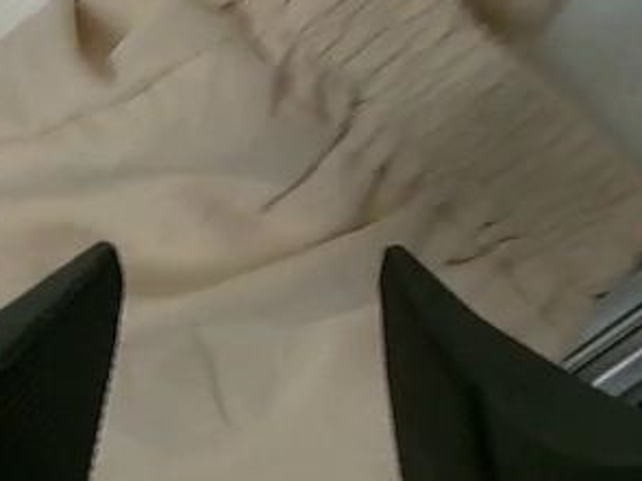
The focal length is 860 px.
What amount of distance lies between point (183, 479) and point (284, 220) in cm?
15.5

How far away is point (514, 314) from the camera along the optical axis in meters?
0.25

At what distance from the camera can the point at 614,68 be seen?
0.820 feet

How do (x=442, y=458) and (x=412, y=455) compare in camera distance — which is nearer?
(x=442, y=458)

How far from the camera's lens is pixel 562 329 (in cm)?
24.6

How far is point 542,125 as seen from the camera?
0.22 metres

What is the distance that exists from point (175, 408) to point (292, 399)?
48mm

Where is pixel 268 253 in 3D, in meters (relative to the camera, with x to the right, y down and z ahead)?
(-0.016, 0.004, 0.253)

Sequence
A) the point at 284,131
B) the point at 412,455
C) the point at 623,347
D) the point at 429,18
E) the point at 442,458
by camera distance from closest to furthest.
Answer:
the point at 442,458 < the point at 412,455 < the point at 429,18 < the point at 284,131 < the point at 623,347

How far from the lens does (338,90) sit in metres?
0.22

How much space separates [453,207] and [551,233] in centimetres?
2.7

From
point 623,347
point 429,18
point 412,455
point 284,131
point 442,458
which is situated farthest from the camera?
point 623,347

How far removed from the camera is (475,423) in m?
0.08

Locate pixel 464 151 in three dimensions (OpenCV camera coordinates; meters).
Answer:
(0.037, -0.023, 0.223)

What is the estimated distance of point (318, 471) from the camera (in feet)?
1.07

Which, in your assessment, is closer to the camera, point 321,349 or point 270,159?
point 270,159

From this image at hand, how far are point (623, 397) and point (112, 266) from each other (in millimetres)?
215

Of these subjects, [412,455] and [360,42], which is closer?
[412,455]

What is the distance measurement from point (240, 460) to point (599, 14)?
211mm

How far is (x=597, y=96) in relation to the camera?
0.835 feet

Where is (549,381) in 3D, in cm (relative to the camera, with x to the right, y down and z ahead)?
(2.3, 1.4, 9.0)

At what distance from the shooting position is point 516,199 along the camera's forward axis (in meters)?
0.23

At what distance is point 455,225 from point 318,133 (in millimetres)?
46
